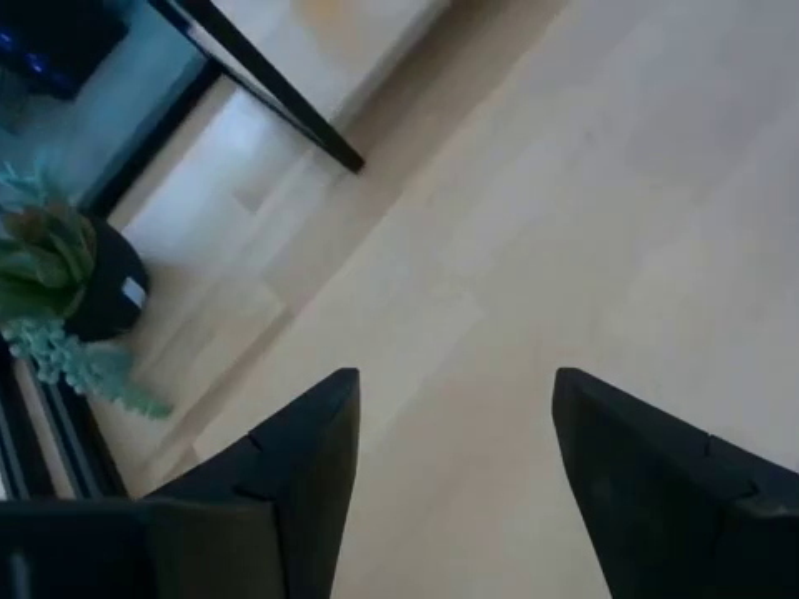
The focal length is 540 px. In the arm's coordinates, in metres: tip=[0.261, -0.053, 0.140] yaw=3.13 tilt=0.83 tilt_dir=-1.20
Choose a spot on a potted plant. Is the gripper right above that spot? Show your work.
Potted plant: pixel (54, 282)
Going straight down, the gripper lands at: (557, 473)
Offset right in the picture ≈ -0.288 m
Offset up in the picture ≈ 0.123 m
Picture right, in the arm's axes = (cos(yaw), sin(yaw)) = (cos(3.13), sin(3.13)) = (-1.000, 0.012)
Picture up, in the arm's axes = (-sin(yaw), cos(yaw)) = (-0.012, -1.000)
Move = offset right × picture right + offset up × picture up = -0.288 × (-1.000, 0.012) + 0.123 × (-0.012, -1.000) = (0.287, -0.126) m
Goal = tip + move = (0.261, -0.053) + (0.287, -0.126) = (0.548, -0.179) m
Length of the move = √(0.287² + (-0.126)²) = 0.313 m
Lined up (within 0.02 m)? 0.313 ≥ 0.02, so no
